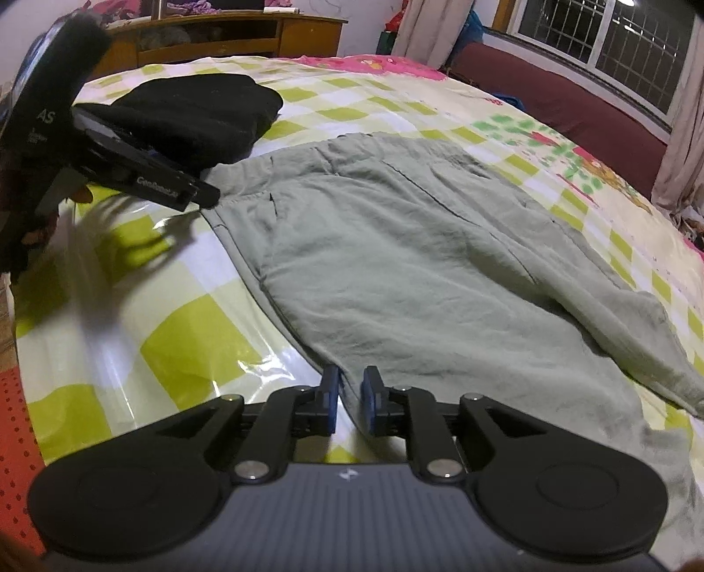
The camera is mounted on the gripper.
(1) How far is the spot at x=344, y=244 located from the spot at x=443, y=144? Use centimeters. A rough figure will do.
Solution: Roughly 27 centimeters.
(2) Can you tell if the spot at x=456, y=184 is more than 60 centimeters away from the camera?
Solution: no
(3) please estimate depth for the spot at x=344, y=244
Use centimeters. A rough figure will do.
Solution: The camera is 23 centimeters from the spot at x=344, y=244.
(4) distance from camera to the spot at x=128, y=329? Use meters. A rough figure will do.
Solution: Maybe 0.16 meters.
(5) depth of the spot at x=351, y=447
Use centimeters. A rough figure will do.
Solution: 14 centimeters from the camera.
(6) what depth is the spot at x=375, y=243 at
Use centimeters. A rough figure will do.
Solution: 24 centimeters.
